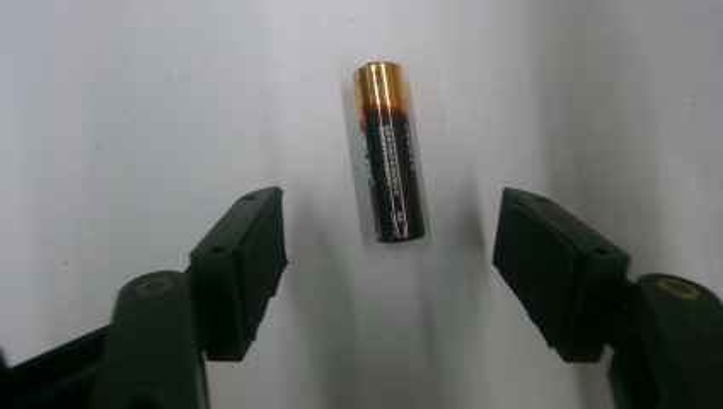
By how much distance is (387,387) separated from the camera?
0.12m

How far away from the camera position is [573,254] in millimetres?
65

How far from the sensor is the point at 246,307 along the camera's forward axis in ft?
0.23

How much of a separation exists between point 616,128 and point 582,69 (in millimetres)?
21

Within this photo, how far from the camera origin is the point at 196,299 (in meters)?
0.07

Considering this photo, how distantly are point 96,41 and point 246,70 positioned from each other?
48 millimetres

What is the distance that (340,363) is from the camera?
0.12m

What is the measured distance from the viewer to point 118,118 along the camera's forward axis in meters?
0.12

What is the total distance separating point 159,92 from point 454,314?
115mm

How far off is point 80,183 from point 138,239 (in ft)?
0.08

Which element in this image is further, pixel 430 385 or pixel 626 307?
pixel 430 385

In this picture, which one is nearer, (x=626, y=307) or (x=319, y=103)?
(x=626, y=307)

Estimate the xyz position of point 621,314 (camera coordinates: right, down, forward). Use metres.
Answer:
(0.046, 0.019, 0.064)

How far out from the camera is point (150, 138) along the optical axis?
11.5cm

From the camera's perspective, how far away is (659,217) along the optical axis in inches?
4.49

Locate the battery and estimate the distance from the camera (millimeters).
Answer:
[389, 152], 102 millimeters

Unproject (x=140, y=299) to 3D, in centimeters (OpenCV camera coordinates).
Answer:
(-3.6, 1.6, 6.1)
